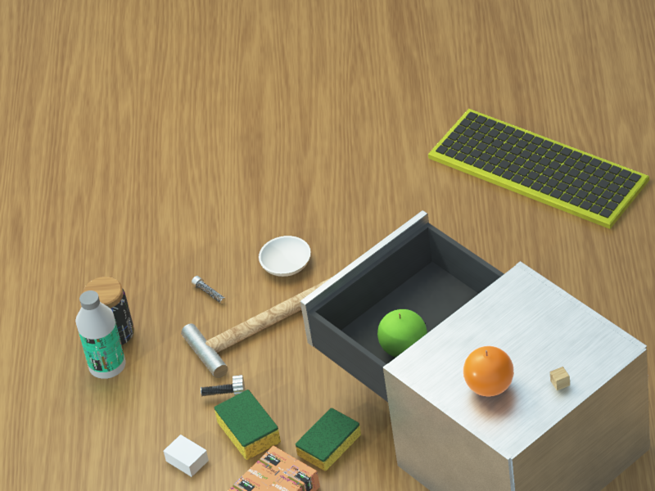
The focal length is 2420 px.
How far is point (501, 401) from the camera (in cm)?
345.2
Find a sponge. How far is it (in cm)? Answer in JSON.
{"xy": [327, 439], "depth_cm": 370.0}
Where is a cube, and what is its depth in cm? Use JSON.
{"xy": [559, 378], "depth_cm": 344.2}
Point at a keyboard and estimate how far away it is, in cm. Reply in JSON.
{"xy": [539, 168], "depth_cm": 407.7}
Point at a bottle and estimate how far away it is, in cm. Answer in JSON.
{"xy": [99, 337], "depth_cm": 381.0}
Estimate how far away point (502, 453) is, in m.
3.38
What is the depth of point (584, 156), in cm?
408.4
